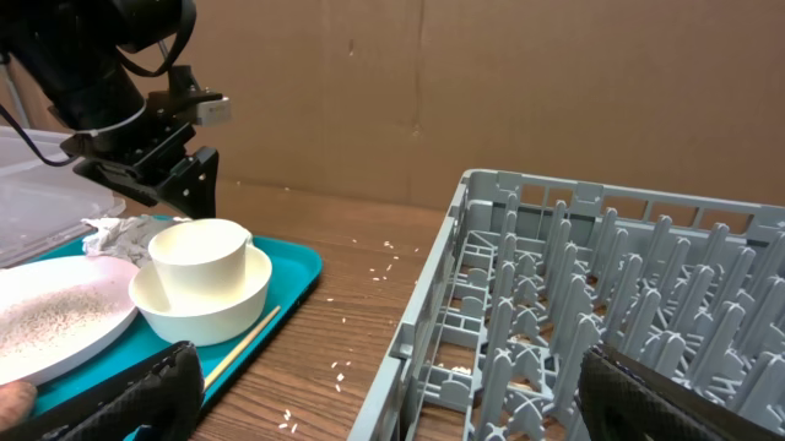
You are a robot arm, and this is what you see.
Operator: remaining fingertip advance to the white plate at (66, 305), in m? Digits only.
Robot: 0.235
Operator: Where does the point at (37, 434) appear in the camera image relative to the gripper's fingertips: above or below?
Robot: below
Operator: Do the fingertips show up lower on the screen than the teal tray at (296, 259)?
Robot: yes
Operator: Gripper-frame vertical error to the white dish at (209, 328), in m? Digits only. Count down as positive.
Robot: 0.146
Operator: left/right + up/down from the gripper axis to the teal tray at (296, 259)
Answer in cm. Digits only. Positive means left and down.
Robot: [11.3, 17.0]
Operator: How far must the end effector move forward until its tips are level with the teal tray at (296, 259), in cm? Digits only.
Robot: 34.0
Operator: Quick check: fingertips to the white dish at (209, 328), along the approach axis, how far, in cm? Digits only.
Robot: 18.6
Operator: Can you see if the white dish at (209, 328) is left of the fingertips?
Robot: yes
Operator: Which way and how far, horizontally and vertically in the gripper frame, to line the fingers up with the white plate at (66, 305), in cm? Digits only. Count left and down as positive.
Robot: [31.1, 16.1]
